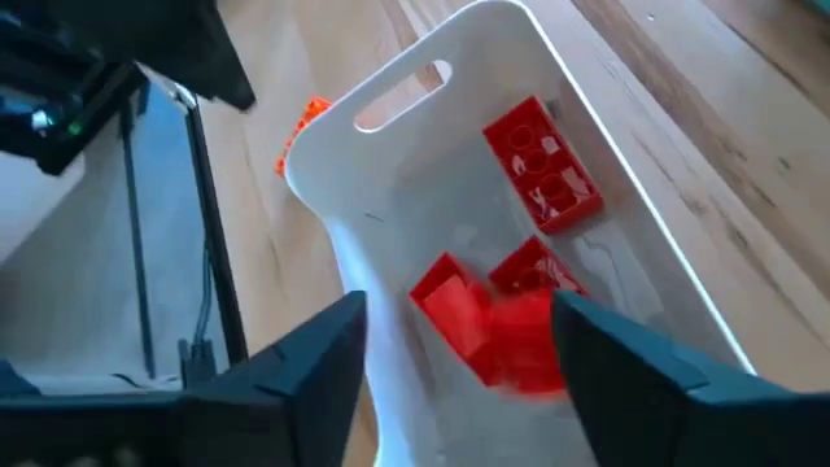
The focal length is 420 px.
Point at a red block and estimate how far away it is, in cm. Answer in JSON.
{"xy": [549, 177], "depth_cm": 20.6}
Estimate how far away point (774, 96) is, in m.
0.19
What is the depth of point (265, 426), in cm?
5.3
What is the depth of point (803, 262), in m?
0.17
